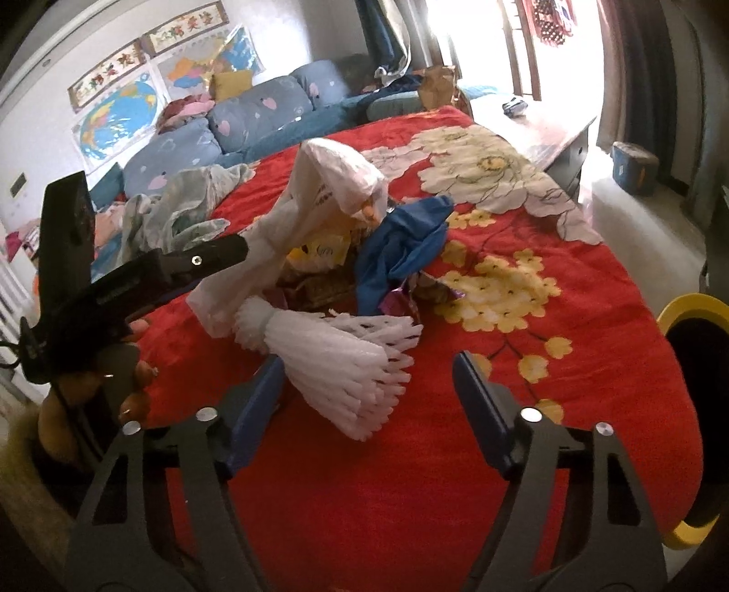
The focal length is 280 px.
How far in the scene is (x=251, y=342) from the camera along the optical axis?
0.16 metres

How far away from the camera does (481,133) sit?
37.0 cm

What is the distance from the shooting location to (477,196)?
0.25 m

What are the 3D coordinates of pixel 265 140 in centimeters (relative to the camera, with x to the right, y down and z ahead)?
(-74.1, -112.1, 180.3)

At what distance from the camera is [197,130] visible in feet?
6.17

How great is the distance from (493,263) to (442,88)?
969 millimetres

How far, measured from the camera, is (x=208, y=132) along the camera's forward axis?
6.381 feet

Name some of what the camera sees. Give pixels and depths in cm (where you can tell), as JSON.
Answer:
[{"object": "yellow-rimmed black bin", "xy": [697, 346]}, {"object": "blue wrapper", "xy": [400, 245], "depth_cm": 15.0}, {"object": "white foam net sleeve", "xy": [346, 364]}, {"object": "low wooden table", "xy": [538, 122], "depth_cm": 82.9}]

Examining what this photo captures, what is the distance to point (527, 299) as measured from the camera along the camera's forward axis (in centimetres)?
15.7

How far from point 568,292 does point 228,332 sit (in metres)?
0.24

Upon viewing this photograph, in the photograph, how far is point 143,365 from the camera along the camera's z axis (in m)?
0.14

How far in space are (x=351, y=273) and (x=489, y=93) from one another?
205.1 centimetres

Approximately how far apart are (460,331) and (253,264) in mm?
141

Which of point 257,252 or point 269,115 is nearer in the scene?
point 257,252

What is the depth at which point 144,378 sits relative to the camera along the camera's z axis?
5.35 inches

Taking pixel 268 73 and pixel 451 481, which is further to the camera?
pixel 268 73

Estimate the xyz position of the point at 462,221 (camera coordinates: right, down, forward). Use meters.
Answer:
(0.087, -0.061, 0.234)

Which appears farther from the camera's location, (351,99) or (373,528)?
(351,99)
